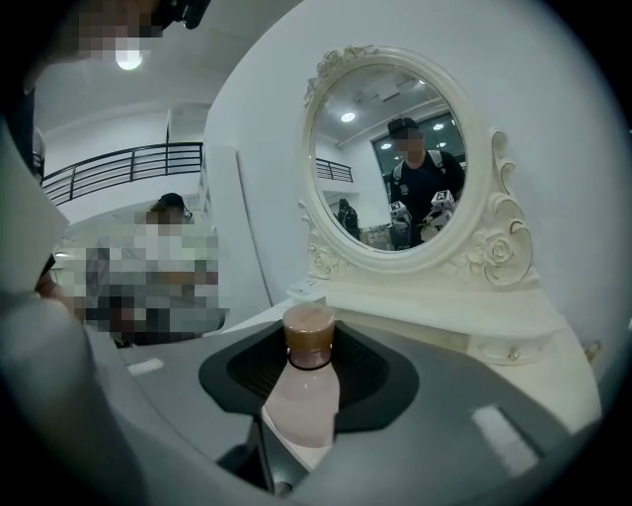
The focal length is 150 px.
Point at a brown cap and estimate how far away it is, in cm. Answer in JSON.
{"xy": [309, 333], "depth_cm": 7.9}
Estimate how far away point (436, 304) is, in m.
0.26
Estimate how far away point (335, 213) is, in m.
0.50
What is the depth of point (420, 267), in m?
0.31
